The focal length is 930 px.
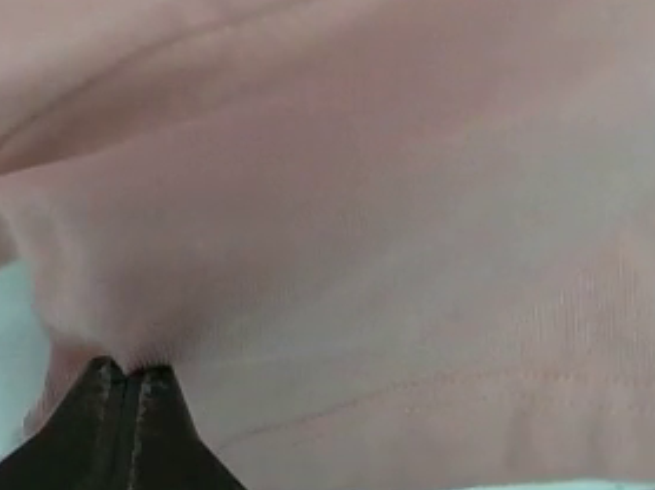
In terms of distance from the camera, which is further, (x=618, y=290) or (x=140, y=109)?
(x=618, y=290)

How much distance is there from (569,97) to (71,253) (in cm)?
9.5

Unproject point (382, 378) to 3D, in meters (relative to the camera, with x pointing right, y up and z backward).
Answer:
(0.011, -0.029, -0.202)

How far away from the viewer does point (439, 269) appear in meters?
0.188

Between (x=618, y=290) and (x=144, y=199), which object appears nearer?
(x=144, y=199)

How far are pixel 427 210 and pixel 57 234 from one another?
0.228 ft

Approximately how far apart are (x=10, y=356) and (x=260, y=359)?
0.054 metres

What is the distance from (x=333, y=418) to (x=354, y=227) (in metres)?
0.051

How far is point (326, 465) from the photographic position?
0.686 feet

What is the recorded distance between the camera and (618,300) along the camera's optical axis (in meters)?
0.201

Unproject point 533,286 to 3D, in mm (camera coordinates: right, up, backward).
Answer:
(41, -9, -197)

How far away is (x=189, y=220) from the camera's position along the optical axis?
17.2 centimetres

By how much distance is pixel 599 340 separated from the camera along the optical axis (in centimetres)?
20.4

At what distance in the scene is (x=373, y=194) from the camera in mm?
176

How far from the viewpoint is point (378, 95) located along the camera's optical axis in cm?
17.3

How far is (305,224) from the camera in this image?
17.5 cm

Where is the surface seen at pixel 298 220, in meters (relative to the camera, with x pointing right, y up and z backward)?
(-0.006, 0.005, -0.174)

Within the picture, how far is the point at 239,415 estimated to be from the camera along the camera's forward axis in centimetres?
19.7

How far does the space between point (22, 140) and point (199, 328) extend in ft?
0.164

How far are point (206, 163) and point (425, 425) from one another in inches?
3.10

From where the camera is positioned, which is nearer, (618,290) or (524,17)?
(524,17)
